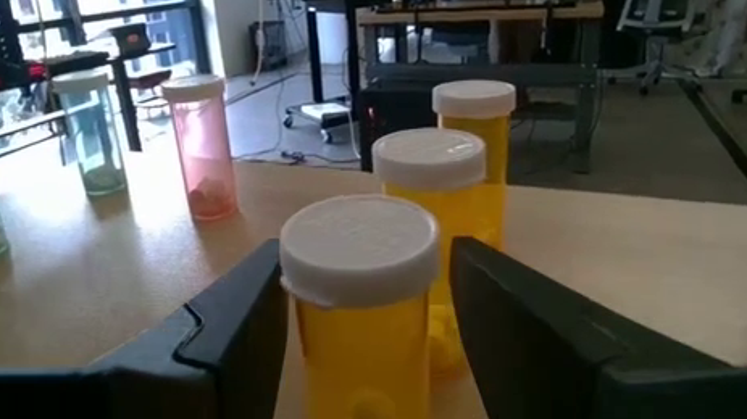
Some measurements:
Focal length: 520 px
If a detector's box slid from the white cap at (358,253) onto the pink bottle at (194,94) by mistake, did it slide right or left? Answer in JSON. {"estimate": "left"}
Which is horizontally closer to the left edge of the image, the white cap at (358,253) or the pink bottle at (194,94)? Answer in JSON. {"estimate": "the pink bottle"}
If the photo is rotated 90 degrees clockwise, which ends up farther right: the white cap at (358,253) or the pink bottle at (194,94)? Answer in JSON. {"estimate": "the pink bottle"}
